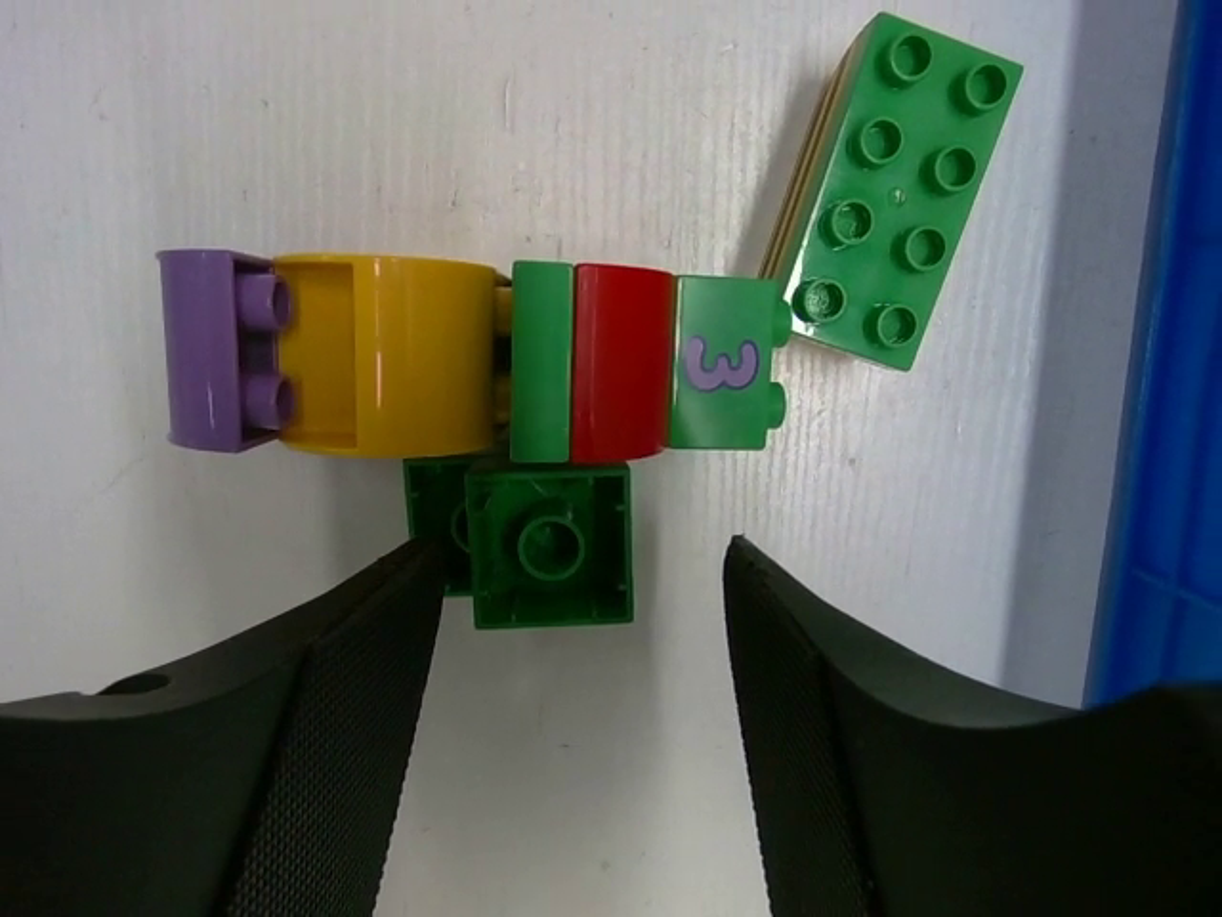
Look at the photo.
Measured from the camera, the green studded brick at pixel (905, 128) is 14.7 cm away.
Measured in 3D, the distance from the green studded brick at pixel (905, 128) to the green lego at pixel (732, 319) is 5.5 cm.
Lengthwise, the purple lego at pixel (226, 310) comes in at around 3.2 cm.
